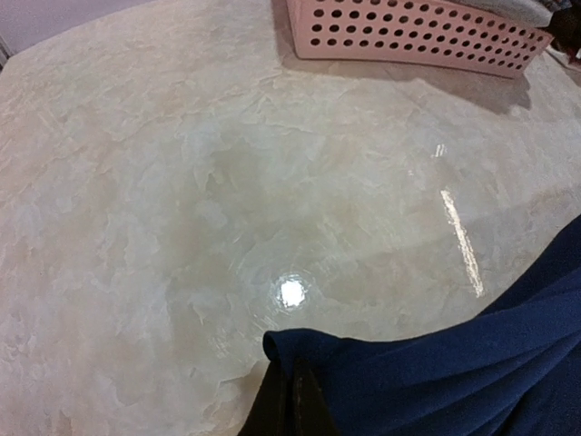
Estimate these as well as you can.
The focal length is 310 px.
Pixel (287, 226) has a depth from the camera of 199 millimetres.
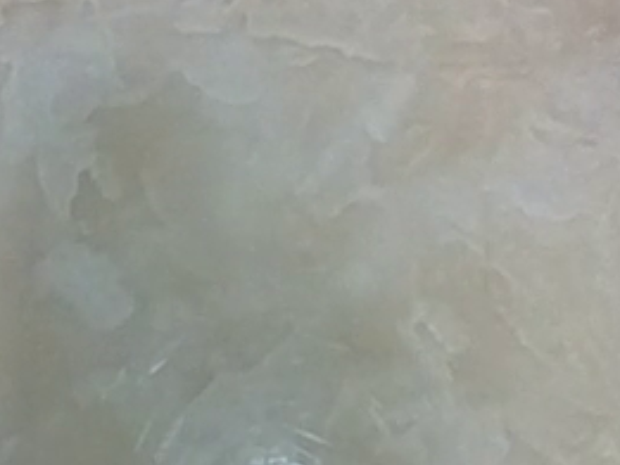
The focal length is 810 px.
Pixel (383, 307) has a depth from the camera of 181 millimetres.
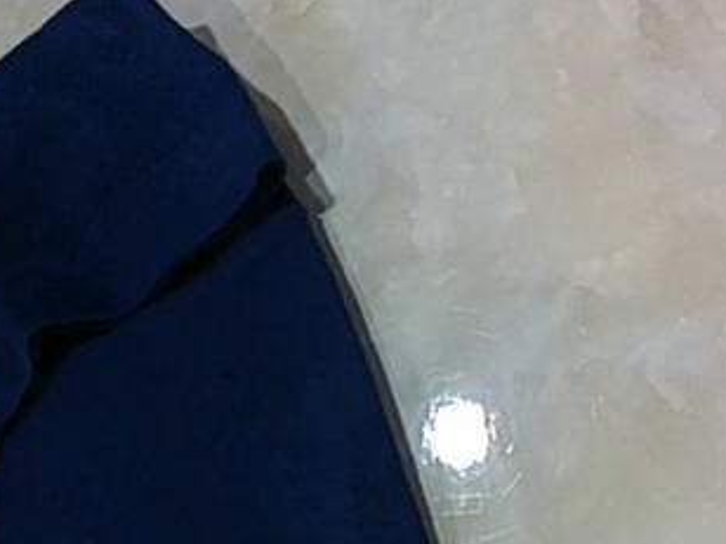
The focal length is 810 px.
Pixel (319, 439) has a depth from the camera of 169 millimetres.
